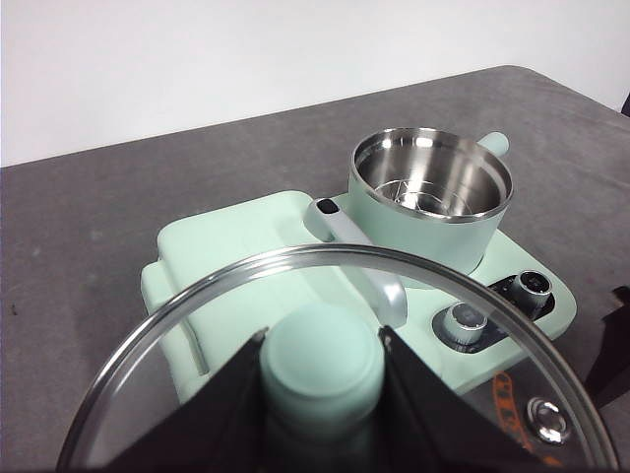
what is distance between the lid located at <198, 297> and the flat griddle cover located at <227, 247> Answer: Roughly 25.2 cm.
please estimate depth for pixel <137, 119> Answer: Approximately 68.3 cm.
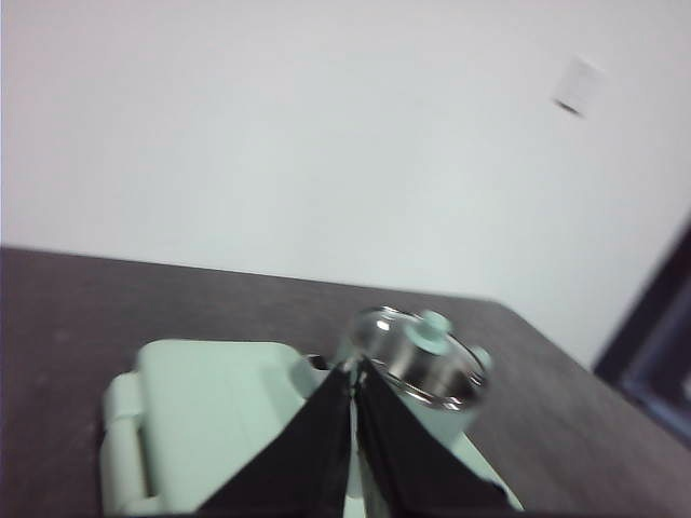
what is distance between the lid located at <421, 346> and pixel <110, 358> Answer: Roughly 34.1 cm.
please estimate depth for pixel <425, 482> Answer: Approximately 7.2 cm.
